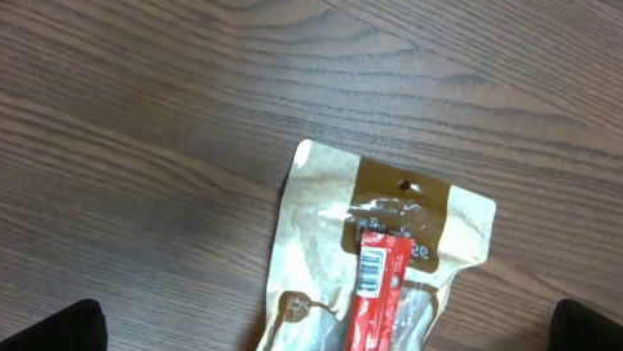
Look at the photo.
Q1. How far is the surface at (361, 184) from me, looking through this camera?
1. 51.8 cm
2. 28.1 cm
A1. 2

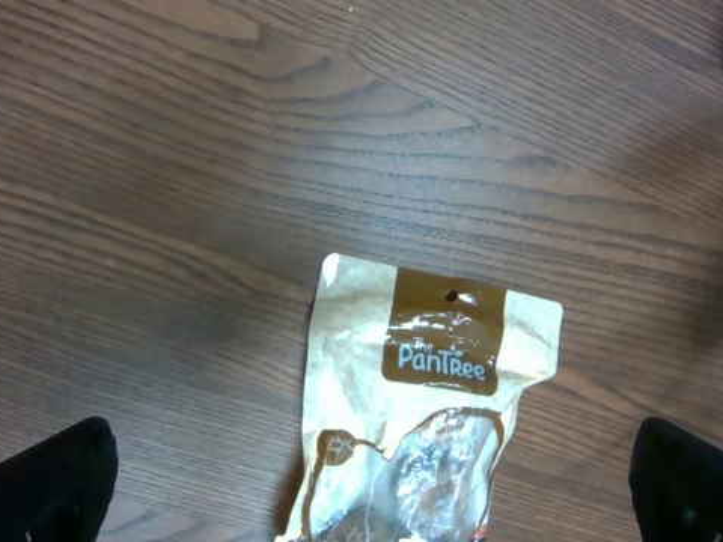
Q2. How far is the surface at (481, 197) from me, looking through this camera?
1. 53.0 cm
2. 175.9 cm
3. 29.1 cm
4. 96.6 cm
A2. 3

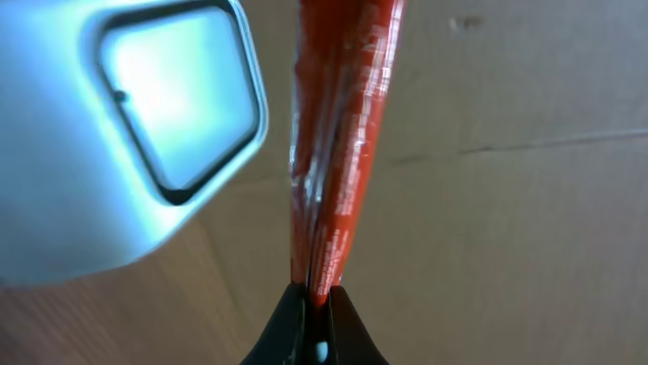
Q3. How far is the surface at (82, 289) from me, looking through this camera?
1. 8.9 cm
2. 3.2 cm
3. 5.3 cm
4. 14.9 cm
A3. 4

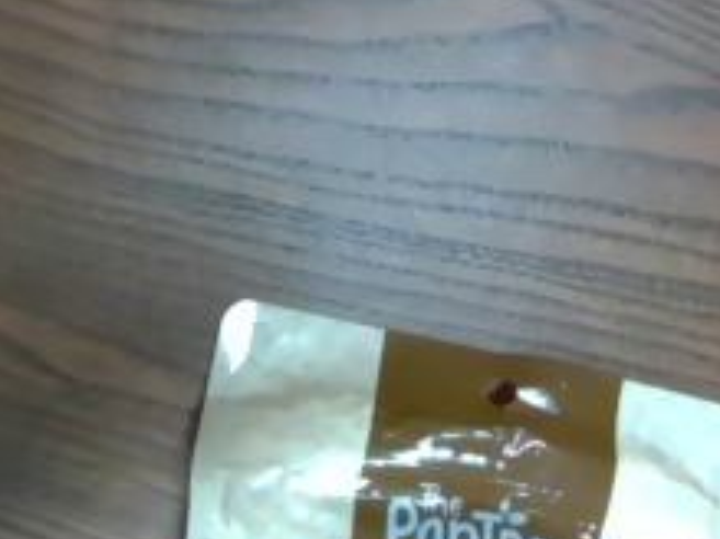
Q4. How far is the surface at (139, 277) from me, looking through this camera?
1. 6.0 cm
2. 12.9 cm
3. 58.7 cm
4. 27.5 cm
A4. 4

